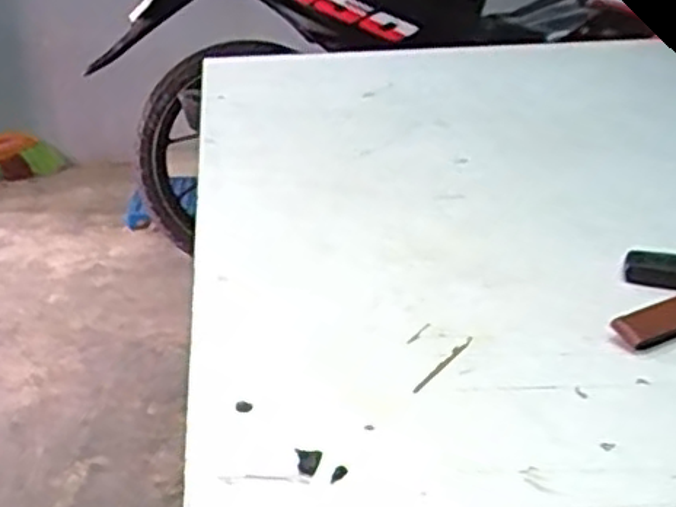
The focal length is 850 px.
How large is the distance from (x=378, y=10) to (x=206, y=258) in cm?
112.2

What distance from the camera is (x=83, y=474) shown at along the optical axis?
140.7 centimetres

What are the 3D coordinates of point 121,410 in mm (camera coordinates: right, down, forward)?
(-402, 291, 1555)

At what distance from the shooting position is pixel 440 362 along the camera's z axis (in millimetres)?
437

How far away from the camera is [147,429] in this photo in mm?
1489

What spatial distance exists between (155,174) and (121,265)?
9.88 inches

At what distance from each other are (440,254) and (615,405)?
0.177 meters

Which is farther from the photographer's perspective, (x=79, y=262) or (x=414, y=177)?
(x=79, y=262)

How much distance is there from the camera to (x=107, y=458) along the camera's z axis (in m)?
1.425

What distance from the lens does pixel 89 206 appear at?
2.572 m

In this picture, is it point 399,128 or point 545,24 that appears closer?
point 399,128

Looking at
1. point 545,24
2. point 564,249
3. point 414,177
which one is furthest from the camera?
point 545,24

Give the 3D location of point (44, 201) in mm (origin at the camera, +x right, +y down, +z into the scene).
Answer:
(-944, -167, 2701)

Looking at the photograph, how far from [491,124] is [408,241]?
0.230 m

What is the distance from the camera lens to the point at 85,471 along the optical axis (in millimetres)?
1410

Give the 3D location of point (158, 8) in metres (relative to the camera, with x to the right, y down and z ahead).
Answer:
(-0.438, -0.597, 2.064)

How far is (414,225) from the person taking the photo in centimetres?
58.2

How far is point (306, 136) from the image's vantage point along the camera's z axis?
815 millimetres

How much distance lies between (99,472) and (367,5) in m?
0.954

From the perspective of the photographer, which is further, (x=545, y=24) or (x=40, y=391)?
(x=40, y=391)

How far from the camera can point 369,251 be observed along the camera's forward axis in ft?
1.818

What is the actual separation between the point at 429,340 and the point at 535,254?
11.1 centimetres

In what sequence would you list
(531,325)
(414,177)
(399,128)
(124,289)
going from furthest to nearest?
1. (124,289)
2. (399,128)
3. (414,177)
4. (531,325)
